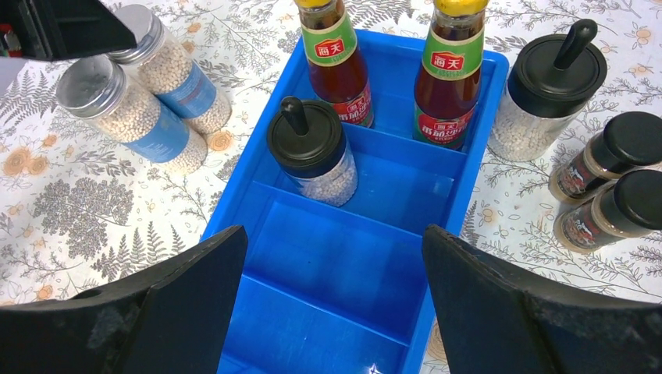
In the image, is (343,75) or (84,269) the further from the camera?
(84,269)

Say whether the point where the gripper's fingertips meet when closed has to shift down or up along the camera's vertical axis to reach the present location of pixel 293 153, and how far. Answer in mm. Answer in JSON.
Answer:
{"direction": "up", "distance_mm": 48}

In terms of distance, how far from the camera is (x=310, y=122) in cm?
26.8

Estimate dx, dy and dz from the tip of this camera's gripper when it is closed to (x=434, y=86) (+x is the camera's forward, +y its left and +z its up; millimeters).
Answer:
(102, -76, 96)

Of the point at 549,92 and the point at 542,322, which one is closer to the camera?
the point at 542,322

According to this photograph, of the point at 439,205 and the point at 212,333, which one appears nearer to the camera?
the point at 212,333

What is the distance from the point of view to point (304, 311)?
0.330 m

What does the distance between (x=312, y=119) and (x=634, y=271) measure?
0.308 metres

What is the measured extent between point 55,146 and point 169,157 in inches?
9.41

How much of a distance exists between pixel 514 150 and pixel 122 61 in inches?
14.68

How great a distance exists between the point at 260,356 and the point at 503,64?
0.346 metres

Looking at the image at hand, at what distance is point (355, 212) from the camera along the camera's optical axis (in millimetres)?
354

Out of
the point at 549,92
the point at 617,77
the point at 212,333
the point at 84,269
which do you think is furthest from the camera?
the point at 84,269

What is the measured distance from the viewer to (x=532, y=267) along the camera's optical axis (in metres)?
0.308

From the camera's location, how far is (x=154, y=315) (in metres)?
0.076

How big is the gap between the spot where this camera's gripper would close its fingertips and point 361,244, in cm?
19.6

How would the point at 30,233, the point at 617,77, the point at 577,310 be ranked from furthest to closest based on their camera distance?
the point at 30,233 > the point at 617,77 > the point at 577,310

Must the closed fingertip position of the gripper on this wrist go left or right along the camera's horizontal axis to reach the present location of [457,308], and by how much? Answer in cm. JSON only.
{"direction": "right", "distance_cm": 4.0}

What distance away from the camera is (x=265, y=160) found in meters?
0.326

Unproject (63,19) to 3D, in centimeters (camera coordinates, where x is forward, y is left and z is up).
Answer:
(22.3, 18.1, 11.5)

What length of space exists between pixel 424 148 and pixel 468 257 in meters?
0.221

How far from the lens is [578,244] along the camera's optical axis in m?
0.288

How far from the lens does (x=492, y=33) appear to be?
0.398m

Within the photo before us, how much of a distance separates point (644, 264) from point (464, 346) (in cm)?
30.1

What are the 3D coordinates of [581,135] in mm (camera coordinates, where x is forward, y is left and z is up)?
(339, -251, 57)

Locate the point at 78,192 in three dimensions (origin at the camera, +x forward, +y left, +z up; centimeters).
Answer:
(44.0, 33.7, -0.3)

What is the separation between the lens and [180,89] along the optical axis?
13.76 inches
